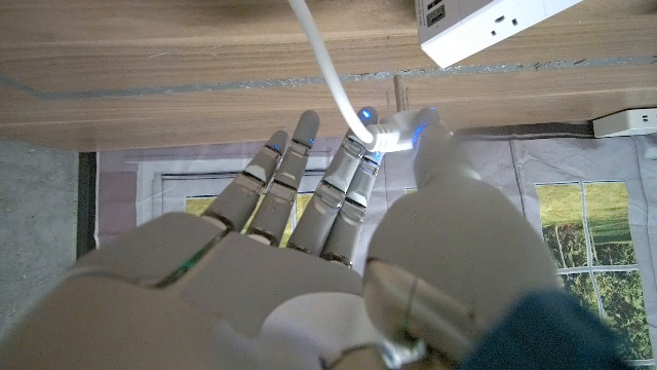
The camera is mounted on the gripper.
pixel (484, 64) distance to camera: 0.311 m.
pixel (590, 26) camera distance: 0.254 m.
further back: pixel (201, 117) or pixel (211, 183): Pixel (211, 183).
